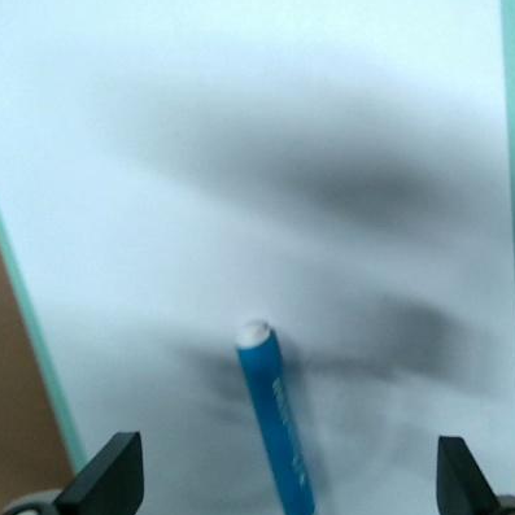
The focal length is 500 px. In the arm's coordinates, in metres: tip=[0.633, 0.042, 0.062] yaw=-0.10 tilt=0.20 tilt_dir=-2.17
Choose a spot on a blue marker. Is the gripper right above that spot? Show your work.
Blue marker: at (260, 354)
Spot straight below the gripper: (314, 362)
Error right in the picture ≈ -0.021 m
Error up in the picture ≈ 0.009 m
Picture right, in the arm's axes = (cos(yaw), sin(yaw)) = (cos(-0.10), sin(-0.10)) = (0.995, -0.100)
Picture up, in the arm's axes = (-sin(yaw), cos(yaw)) = (0.100, 0.995)
Move = error right × picture right + error up × picture up = -0.021 × (0.995, -0.100) + 0.009 × (0.100, 0.995) = (-0.020, 0.011) m
New position = tip + move = (0.633, 0.042) + (-0.020, 0.011) = (0.613, 0.053) m
Distance to move = √((-0.020)² + 0.011²) = 0.023 m
Lined up (within 0.02 m)? 0.023 ≥ 0.02, so no
